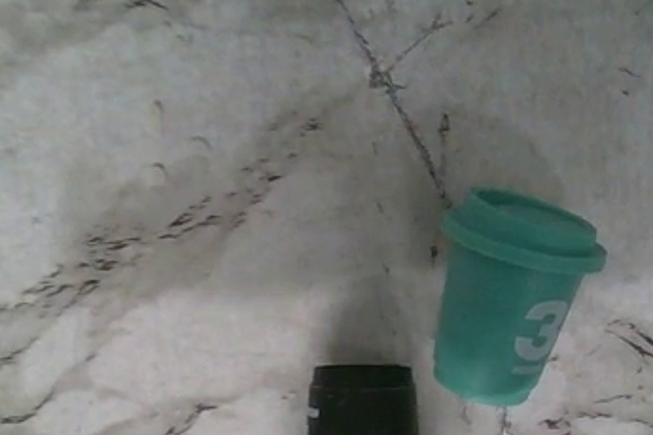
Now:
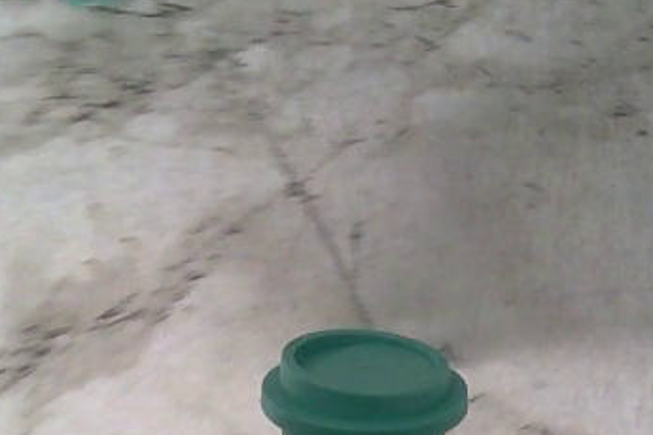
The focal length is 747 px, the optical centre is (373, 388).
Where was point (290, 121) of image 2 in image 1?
[372, 3]
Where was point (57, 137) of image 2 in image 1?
[114, 25]
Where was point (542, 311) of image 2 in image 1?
[633, 202]
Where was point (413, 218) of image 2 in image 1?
[504, 108]
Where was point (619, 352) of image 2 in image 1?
out of view
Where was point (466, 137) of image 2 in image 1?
[560, 18]
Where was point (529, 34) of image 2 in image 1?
out of view
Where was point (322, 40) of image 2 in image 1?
out of view
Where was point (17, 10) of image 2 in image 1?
out of view
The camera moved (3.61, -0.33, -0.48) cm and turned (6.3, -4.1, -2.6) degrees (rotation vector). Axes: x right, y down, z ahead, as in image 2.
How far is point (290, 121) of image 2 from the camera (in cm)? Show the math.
Same point in image 1: (372, 3)
Lens distortion: small
With the camera's turn undone = (372, 3) rotated by (-6.3, 4.1, 2.6) degrees = (439, 102)
Disparity in x = 439 - 290 = 149 px
Pixels from centre = 439 - 373 = 66 px
Depth = (focal length · move right - pixels from centre · move ahead) / disparity = (747 · 3.61 - 66 · (-0.48)) / 149 = (2696.67 - (-31.68)) / 149 = 2728.35 / 149 = 18.3 cm
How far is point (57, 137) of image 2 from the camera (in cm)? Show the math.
Same point in image 1: (114, 25)
Lens distortion: small
With the camera's turn undone = (114, 25) rotated by (-6.3, 4.1, 2.6) degrees = (196, 119)
Disparity in x = 196 - 57 = 139 px
Pixels from centre = 196 - 373 = -177 px
Depth = (focal length · move right - pixels from centre · move ahead) / disparity = (747 · 3.61 - (-177) · (-0.48)) / 139 = (2696.67 - 84.96) / 139 = 2611.71 / 139 = 18.8 cm
